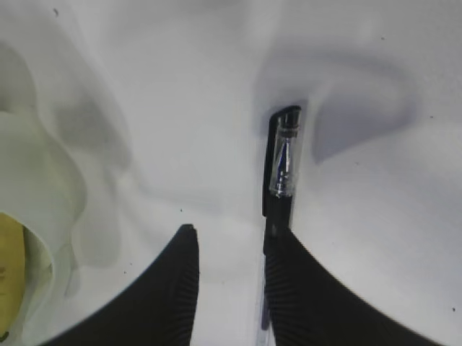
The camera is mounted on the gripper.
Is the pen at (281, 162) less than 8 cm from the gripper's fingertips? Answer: Yes
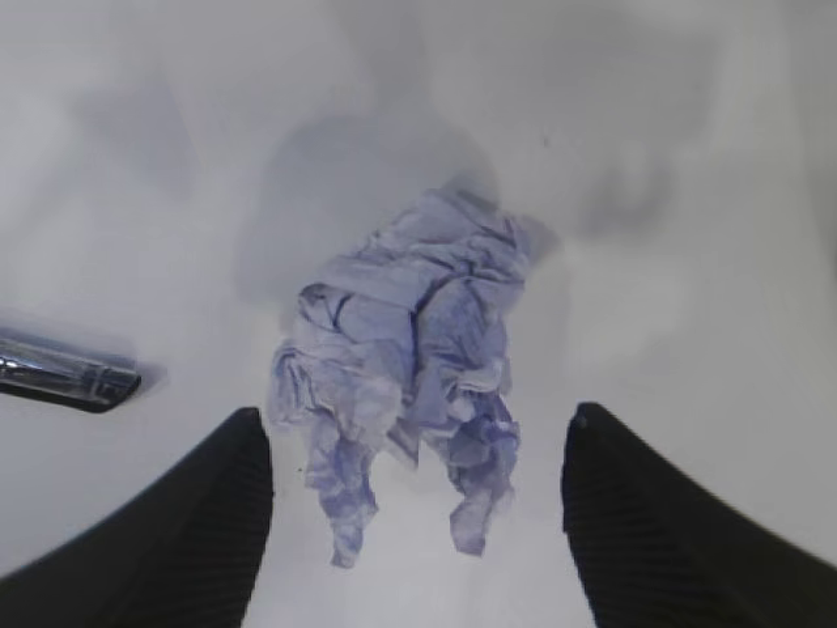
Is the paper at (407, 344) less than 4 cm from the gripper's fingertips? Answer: Yes
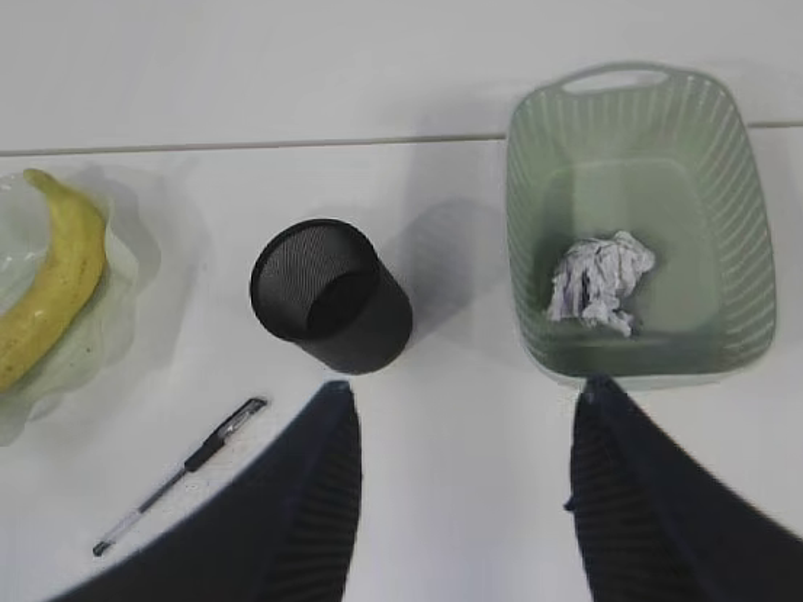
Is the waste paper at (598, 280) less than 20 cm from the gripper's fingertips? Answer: No
